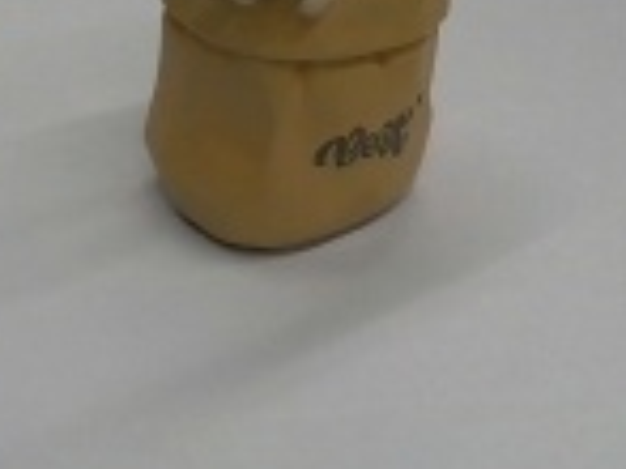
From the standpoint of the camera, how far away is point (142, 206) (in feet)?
0.910

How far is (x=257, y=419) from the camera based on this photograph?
0.702 ft

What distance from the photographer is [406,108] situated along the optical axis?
25.7 cm

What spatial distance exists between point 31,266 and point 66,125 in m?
0.076

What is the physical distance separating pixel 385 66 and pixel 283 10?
0.114ft

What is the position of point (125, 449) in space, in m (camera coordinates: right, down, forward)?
(-0.041, 0.047, 0.204)

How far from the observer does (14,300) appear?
0.786ft

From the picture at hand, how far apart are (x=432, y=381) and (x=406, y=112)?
2.98 inches

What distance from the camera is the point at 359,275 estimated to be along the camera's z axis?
0.260 meters

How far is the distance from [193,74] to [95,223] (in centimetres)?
5.6

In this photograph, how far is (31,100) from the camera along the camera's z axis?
1.059ft

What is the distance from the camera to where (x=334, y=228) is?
0.263 meters

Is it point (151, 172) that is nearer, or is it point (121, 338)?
point (121, 338)

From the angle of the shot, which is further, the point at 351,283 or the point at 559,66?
the point at 559,66

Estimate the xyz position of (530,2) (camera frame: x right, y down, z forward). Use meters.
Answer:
(0.101, -0.108, 0.429)

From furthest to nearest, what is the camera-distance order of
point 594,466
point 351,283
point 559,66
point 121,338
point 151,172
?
point 559,66
point 151,172
point 351,283
point 121,338
point 594,466

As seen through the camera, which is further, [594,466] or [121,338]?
[121,338]

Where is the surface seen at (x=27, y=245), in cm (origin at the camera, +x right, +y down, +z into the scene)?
(-8.0, 0.3, 25.8)

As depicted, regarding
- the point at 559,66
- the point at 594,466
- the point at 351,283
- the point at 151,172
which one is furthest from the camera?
the point at 559,66

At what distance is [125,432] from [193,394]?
1.9 cm

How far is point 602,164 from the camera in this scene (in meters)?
0.317

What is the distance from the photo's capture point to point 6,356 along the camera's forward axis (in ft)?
0.734
